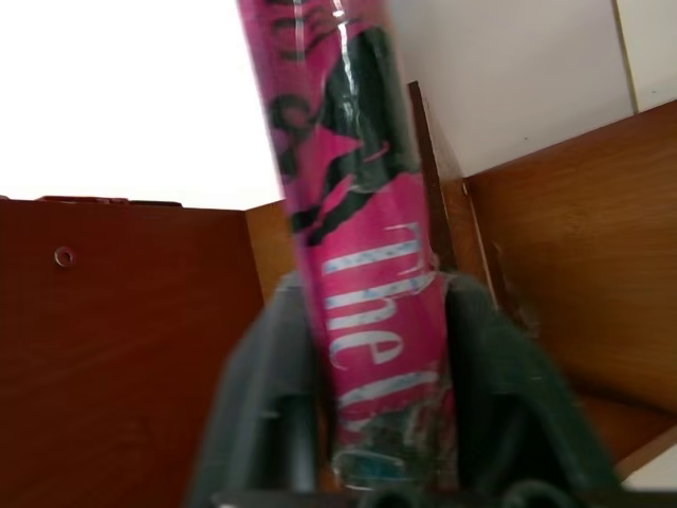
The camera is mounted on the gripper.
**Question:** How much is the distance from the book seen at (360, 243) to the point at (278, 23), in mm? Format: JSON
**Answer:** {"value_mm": 36}

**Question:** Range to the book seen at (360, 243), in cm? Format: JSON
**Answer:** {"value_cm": 6.2}

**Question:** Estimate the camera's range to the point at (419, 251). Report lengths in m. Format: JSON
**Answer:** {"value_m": 0.064}

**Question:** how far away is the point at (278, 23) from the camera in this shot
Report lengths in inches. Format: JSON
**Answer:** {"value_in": 2.5}

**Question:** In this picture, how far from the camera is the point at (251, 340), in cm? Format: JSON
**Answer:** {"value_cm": 7.1}

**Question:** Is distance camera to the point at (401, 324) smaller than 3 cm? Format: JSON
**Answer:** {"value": false}

